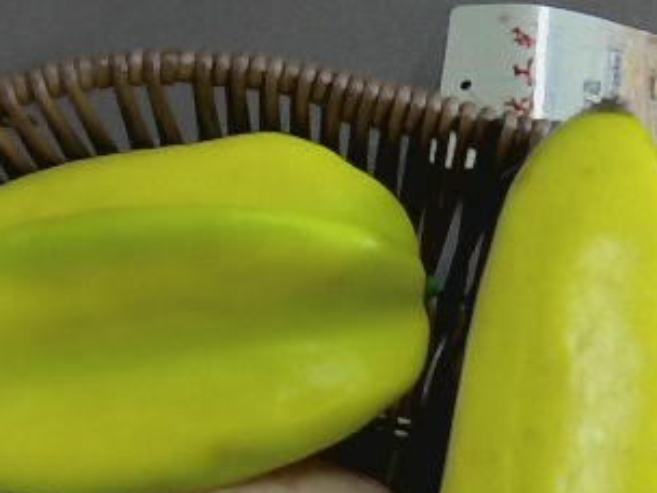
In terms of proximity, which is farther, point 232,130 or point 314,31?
point 314,31

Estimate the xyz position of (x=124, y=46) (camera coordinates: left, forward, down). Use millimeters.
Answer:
(48, 247, -47)

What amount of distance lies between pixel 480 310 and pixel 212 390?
1.84 inches

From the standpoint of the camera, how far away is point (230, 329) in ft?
0.550

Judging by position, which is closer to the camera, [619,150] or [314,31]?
[619,150]

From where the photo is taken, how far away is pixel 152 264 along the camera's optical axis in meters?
0.165

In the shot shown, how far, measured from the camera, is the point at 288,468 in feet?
0.563

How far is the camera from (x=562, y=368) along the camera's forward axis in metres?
0.139

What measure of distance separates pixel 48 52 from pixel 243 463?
12.6 centimetres

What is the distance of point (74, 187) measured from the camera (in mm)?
186

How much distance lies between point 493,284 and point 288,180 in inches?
1.79

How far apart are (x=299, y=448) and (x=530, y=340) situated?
0.155 ft

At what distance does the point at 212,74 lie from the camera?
0.199m

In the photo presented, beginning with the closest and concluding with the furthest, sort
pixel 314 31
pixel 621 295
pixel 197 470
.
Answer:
pixel 621 295, pixel 197 470, pixel 314 31

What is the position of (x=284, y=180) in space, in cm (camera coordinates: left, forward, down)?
(0.8, 18.1, -1.2)

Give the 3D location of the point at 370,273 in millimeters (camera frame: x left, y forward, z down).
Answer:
(-7, 171, 5)

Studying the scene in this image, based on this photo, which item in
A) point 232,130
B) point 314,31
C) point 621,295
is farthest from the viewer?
point 314,31

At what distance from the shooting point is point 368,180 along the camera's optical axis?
0.194 meters

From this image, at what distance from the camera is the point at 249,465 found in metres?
0.166

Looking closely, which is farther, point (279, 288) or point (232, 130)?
point (232, 130)

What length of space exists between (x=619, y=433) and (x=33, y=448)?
3.76 inches

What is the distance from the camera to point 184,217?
16.6 cm

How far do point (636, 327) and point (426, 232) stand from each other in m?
0.076
